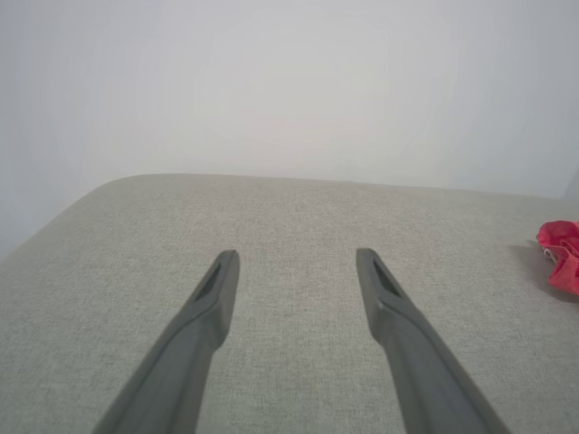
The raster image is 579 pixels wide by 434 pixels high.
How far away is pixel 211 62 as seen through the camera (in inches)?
21.93

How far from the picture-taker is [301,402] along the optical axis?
19.6 centimetres

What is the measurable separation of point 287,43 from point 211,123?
220 millimetres

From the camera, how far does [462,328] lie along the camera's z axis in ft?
0.782

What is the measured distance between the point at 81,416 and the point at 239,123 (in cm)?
54.2

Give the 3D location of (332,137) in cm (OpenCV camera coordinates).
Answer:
(9.3, -17.5, 63.4)

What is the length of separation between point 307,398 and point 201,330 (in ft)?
0.516

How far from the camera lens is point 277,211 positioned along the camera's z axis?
15.26 inches

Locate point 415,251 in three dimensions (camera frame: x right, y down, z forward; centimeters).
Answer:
(13.6, 3.7, 31.4)

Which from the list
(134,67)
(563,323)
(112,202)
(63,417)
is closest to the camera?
(63,417)

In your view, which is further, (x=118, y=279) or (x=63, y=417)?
(x=118, y=279)

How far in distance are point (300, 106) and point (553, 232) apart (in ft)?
1.550

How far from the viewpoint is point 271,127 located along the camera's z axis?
2.042 feet

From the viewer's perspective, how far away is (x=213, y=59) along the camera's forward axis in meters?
0.554

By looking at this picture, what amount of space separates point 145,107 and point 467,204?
2.044 feet

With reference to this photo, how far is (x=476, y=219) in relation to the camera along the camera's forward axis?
1.252 ft

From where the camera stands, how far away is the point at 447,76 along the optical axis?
0.564 metres

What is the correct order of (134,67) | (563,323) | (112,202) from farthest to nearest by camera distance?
(134,67) > (112,202) > (563,323)

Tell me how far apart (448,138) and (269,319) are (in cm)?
59.5

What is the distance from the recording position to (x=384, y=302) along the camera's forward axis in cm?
7.9

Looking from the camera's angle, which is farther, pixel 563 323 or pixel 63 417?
pixel 563 323

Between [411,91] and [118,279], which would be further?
[411,91]

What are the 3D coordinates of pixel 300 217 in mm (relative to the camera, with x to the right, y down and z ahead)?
(14, 0, 373)
